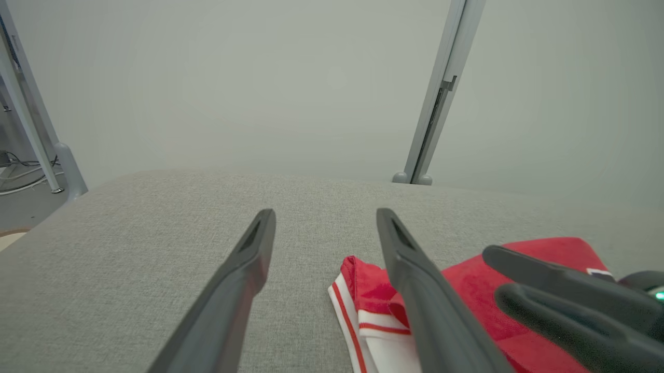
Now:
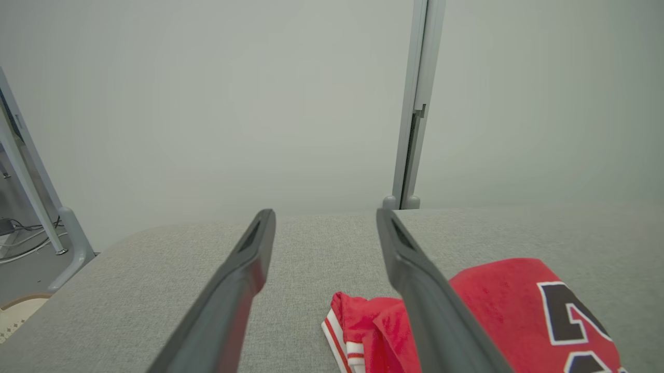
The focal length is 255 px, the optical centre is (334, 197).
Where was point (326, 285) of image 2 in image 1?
[334, 248]
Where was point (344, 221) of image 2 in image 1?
[356, 187]
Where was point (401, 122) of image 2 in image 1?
[426, 93]
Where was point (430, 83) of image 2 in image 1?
[464, 53]
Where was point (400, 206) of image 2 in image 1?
[412, 181]
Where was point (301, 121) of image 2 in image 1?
[319, 78]
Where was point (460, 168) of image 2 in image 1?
[480, 152]
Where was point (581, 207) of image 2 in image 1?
[606, 206]
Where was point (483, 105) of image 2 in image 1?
[516, 86]
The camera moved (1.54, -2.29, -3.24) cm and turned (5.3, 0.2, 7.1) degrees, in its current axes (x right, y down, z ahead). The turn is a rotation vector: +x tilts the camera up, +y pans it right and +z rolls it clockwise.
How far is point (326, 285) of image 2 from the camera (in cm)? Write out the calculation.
Same point in image 1: (334, 248)
Lens distortion: small
Corrected for the turn = (334, 248) rotated by (-5.3, -0.2, -7.1) degrees = (341, 273)
Disparity in x = 341 - 326 = 15 px
Pixels from centre = 341 - 334 = 7 px
Depth = (focal length * move right - pixels from centre * move ahead) / disparity = (255 * 1.54 - 7 * (-3.24)) / 15 = (392.7 - (-22.68)) / 15 = 415.38 / 15 = 27.7 cm
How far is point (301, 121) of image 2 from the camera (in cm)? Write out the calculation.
Same point in image 1: (319, 78)
Lens distortion: small
Corrected for the turn = (319, 78) rotated by (-5.3, -0.2, -7.1) degrees = (306, 108)
Disparity in y = 108 - 121 = -13 px
Pixels from centre = 108 - 197 = -89 px
Depth = (focal length * move down - pixels from centre * move ahead) / disparity = (255 * (-2.29) - (-89) * (-3.24)) / (-13) = (-583.95 - 288.36) / (-13) = -872.31 / (-13) = 67.1 cm
